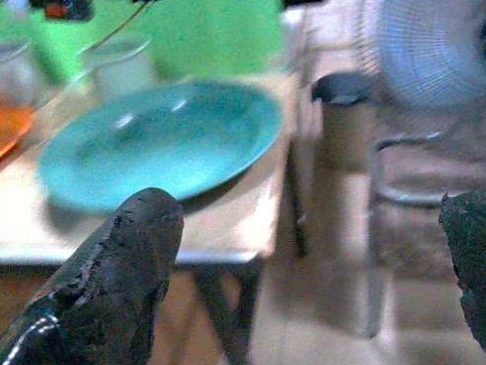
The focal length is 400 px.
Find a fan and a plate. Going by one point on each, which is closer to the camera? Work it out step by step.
Fan: pixel (479, 31), depth ≈ 54.7 cm
Plate: pixel (182, 138), depth ≈ 41.3 cm
Comparison: 41.3 < 54.7
Closer to the camera: plate
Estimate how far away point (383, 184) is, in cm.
74.0
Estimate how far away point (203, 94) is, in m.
0.451
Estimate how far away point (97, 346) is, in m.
0.062
